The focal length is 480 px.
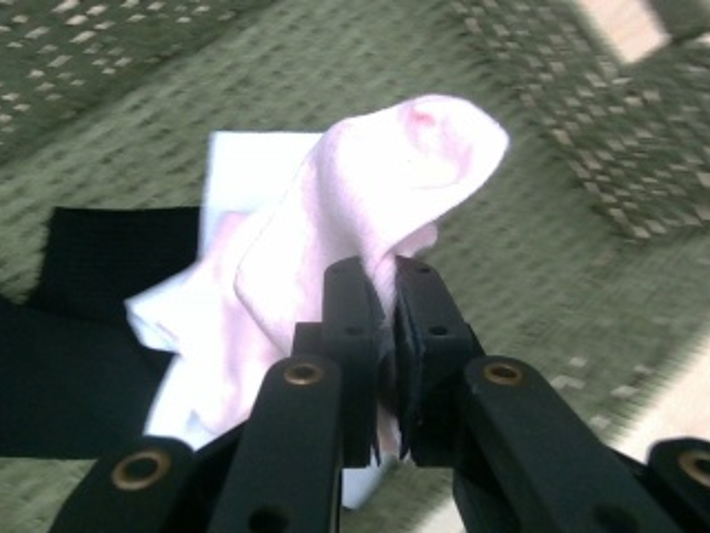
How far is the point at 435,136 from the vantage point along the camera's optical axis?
13.0 cm

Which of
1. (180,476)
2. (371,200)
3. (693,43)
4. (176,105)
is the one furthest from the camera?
(176,105)

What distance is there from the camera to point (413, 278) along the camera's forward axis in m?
0.103

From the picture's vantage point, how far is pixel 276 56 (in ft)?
0.895

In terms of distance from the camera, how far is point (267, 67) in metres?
0.271

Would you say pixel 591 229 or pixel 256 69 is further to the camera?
pixel 591 229

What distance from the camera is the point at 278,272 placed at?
0.153m

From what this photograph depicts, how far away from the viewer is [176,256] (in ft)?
0.788

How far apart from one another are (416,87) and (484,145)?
184mm

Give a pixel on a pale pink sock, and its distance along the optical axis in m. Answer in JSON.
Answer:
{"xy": [349, 234], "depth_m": 0.127}

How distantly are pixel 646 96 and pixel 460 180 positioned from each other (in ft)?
0.560

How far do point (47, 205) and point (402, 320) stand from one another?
22.3 centimetres

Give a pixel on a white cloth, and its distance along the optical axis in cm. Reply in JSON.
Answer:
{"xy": [242, 167], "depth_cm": 24.7}

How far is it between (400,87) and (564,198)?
0.393ft

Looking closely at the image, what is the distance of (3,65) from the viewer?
0.648 feet

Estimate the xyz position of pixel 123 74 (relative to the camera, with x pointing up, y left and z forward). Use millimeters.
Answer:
(102, 124, 249)

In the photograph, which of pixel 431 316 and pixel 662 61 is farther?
pixel 662 61

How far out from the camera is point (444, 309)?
8.8cm

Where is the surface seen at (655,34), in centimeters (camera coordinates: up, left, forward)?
(15.5, -20.0, 32.9)
